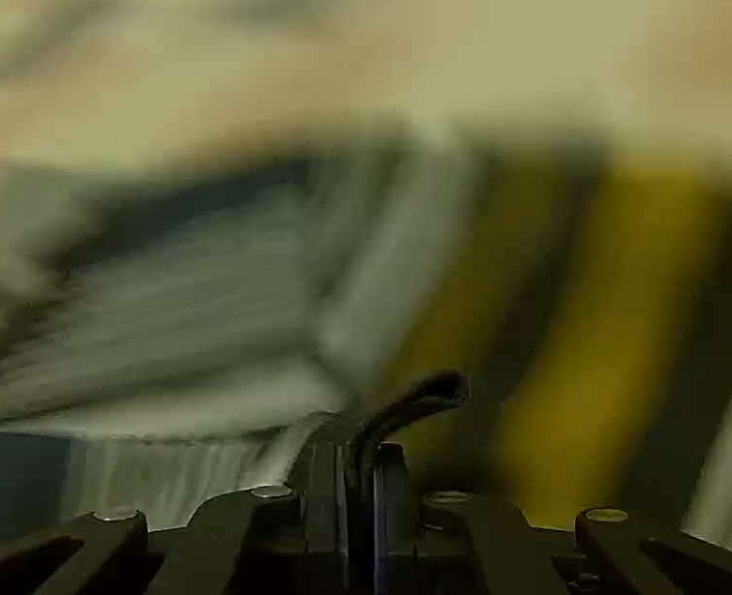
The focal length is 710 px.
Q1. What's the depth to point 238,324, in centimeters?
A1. 30.2cm

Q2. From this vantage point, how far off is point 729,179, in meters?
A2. 0.232m

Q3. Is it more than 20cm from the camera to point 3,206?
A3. yes

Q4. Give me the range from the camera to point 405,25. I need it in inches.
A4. 16.4in

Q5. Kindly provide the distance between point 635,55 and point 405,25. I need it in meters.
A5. 0.172m

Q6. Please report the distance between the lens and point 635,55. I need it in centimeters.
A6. 28.3cm

